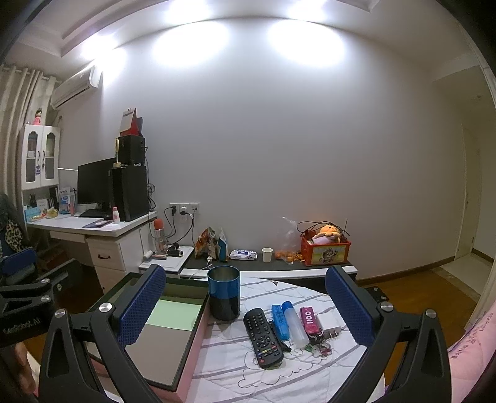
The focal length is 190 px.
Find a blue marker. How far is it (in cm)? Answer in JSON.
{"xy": [279, 322], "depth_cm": 34.4}
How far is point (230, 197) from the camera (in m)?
1.40
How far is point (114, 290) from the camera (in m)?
0.36
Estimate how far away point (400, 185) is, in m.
1.32
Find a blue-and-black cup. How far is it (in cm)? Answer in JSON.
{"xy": [224, 292], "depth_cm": 35.2}
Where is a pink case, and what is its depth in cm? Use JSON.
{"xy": [309, 319], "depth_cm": 33.9}
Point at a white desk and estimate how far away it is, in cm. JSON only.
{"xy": [93, 229], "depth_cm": 92.9}
